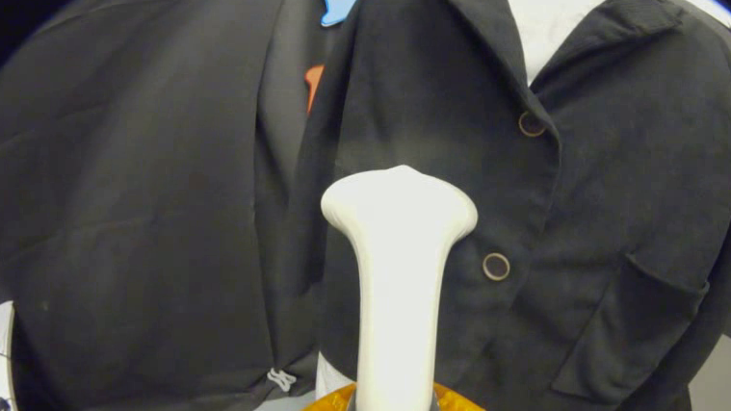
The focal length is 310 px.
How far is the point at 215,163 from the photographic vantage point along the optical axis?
0.77m

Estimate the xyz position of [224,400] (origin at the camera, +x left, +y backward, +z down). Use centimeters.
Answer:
(64.9, -97.1, 90.7)

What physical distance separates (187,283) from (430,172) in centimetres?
87.5

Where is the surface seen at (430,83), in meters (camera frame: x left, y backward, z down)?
(-0.048, -0.227, -0.115)

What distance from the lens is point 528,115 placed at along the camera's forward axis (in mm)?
186

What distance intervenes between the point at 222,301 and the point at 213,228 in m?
0.30

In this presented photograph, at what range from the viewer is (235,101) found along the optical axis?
747 mm

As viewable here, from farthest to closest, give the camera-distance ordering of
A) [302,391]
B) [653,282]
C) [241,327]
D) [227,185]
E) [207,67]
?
1. [302,391]
2. [241,327]
3. [227,185]
4. [207,67]
5. [653,282]

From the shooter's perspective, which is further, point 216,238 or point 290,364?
point 290,364

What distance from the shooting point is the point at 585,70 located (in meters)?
0.16

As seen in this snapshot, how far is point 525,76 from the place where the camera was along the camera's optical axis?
179mm

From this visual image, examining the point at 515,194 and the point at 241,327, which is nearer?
the point at 515,194

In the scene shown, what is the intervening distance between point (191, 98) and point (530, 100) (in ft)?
2.54

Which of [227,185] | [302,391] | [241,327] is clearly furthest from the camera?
[302,391]

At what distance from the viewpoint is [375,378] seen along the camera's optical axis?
0.10 meters

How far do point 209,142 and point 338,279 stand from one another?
66.3 centimetres

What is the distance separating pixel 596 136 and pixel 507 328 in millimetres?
184

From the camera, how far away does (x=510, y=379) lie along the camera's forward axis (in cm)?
19.9

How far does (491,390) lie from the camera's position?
207 mm

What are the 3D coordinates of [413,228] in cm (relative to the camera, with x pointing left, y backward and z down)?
(-2.3, -14.7, 1.2)

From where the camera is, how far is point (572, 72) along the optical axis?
0.557 feet

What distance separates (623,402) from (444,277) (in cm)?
22.3

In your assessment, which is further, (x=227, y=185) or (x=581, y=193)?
(x=227, y=185)
